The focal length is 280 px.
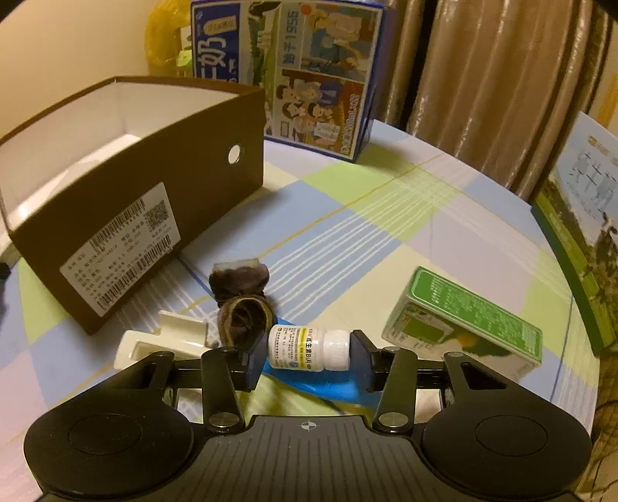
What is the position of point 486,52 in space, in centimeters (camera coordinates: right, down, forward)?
(75.1, -90.6, 79.1)

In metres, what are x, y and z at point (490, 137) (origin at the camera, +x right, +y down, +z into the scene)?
(0.843, -0.600, 1.047)

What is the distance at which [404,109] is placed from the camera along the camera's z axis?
50.00 inches

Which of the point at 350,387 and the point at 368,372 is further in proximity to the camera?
the point at 350,387

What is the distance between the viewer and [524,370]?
153 mm

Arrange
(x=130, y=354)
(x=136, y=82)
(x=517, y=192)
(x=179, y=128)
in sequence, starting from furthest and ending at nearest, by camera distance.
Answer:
(x=517, y=192), (x=136, y=82), (x=179, y=128), (x=130, y=354)

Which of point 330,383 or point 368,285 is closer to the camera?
point 330,383

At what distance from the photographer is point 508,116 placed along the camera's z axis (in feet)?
3.033

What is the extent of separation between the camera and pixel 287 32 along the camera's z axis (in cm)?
26.8

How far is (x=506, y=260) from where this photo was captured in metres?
0.285

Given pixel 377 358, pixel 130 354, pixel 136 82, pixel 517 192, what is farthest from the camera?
pixel 517 192

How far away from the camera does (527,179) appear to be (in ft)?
3.011

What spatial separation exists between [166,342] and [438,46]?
1.430 m

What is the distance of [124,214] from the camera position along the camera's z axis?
0.558 ft

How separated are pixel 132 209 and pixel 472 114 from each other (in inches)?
53.25

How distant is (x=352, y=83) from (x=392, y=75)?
1164 mm

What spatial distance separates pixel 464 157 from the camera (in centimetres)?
116.8

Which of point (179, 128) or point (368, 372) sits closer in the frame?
point (368, 372)

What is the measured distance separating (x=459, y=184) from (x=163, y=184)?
393 mm

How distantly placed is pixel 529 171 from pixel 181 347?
1.323 meters

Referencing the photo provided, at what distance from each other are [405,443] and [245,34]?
42.7 cm

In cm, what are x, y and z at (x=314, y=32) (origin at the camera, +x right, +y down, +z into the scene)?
(0.7, -27.6, 25.9)

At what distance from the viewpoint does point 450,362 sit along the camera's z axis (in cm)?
8.1
